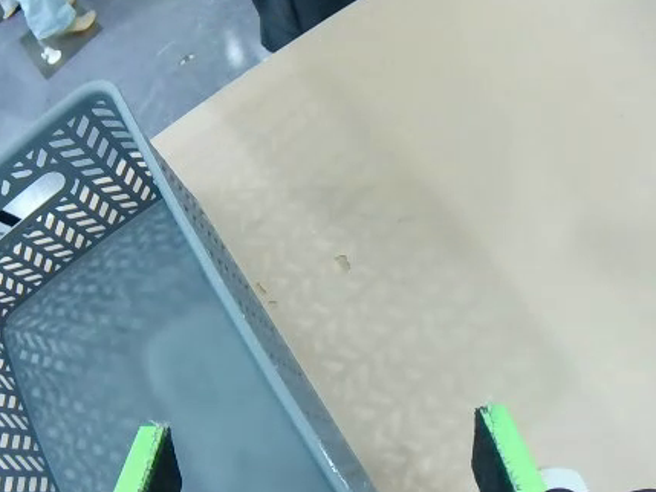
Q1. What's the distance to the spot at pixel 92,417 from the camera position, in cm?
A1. 36.1 centimetres.

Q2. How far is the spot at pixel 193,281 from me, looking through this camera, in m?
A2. 0.383 metres.

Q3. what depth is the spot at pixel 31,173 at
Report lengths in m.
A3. 0.324 metres.

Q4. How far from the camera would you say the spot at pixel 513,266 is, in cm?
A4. 34.3 centimetres.

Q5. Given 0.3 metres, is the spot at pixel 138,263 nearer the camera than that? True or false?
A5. False.

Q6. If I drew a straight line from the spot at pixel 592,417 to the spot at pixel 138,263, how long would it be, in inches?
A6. 13.0 inches.

